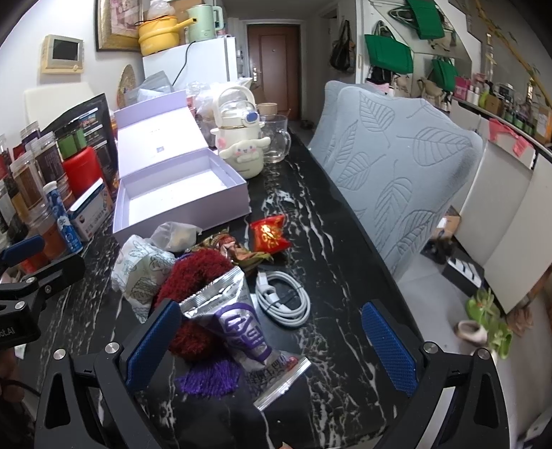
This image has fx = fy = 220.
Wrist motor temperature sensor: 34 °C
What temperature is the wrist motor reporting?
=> The wrist motor is reporting 34 °C.
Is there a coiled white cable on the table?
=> Yes, a white cable is coiled up on the dark tabletop.
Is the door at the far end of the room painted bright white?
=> No, the door at the far end is dark brown.
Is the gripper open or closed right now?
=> The gripper is open, with its blue-tipped fingers spread well apart.
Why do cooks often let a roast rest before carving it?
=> Resting helps the meat hold on to its juices, so less runs out when it is cut.
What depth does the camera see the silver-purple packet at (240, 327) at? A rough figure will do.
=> 16 centimetres
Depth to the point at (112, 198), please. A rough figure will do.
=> 43 centimetres
